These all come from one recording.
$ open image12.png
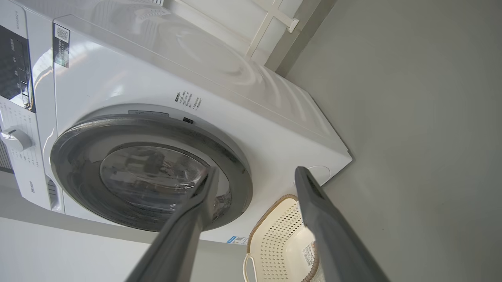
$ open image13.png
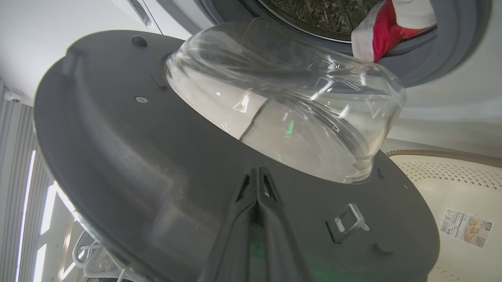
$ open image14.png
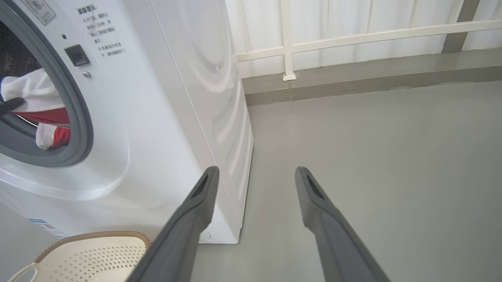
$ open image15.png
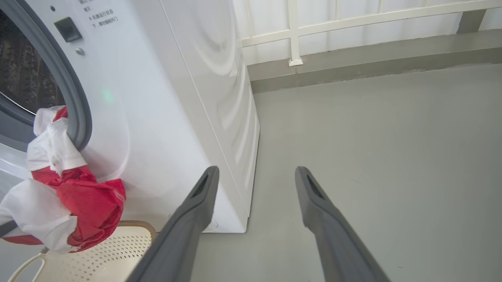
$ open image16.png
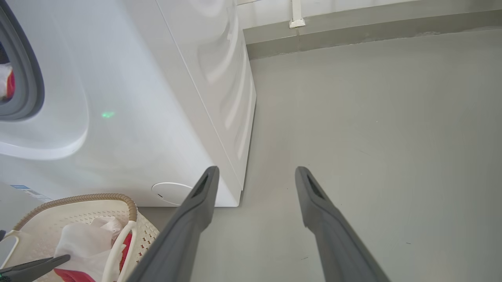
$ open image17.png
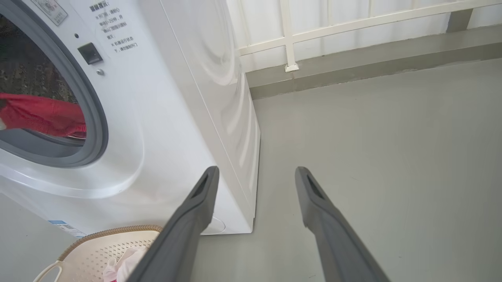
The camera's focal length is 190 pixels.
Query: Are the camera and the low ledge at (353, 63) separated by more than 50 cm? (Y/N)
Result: Y
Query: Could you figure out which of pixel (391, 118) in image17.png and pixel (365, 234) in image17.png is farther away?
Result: pixel (391, 118) in image17.png
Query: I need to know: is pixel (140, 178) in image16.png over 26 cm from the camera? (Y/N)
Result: Y
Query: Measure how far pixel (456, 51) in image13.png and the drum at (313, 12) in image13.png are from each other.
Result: 29.4 cm
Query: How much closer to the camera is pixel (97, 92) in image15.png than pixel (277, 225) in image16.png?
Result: 13.5 cm
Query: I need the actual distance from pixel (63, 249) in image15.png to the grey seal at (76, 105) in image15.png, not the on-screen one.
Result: 21.0 cm
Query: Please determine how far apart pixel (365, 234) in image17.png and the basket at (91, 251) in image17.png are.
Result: 64.3 cm
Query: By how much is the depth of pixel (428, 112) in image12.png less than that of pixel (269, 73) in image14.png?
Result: 69.0 cm
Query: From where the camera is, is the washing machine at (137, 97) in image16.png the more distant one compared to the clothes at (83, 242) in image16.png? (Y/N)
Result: N
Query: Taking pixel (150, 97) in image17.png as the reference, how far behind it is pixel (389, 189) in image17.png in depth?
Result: 23.8 cm
